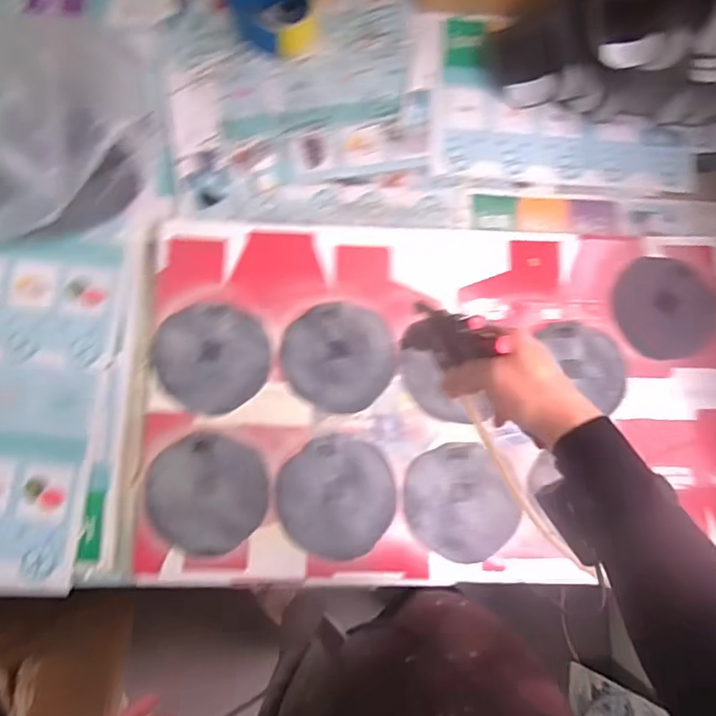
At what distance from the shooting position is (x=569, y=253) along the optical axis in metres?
0.81

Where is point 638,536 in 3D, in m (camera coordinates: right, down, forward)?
(0.206, 0.131, 0.419)

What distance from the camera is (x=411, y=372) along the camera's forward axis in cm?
75.3

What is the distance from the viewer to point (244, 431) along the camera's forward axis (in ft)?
2.36

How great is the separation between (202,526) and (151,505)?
0.07 metres

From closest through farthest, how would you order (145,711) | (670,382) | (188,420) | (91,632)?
(145,711) → (188,420) → (670,382) → (91,632)

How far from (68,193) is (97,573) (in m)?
0.45

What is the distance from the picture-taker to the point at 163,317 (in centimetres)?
75.1

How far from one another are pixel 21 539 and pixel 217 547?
0.777 feet

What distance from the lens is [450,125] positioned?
0.84 metres

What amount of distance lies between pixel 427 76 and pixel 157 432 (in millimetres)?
642

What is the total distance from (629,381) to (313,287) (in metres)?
0.46

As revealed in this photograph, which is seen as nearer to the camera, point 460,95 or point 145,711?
point 145,711

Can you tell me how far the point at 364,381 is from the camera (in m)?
0.75

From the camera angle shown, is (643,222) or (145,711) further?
(643,222)

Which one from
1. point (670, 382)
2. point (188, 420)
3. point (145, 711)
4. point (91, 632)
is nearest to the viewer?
point (145, 711)

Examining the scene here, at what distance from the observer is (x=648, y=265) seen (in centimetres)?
78.8

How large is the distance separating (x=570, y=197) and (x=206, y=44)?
1.956 feet

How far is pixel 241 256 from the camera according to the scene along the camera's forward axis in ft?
2.53

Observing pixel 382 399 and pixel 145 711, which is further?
pixel 382 399

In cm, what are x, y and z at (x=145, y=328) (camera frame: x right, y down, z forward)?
(-27.9, -3.9, 74.8)

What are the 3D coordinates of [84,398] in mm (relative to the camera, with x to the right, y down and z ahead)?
(-350, 51, 729)

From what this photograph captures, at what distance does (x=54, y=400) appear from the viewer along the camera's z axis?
725mm
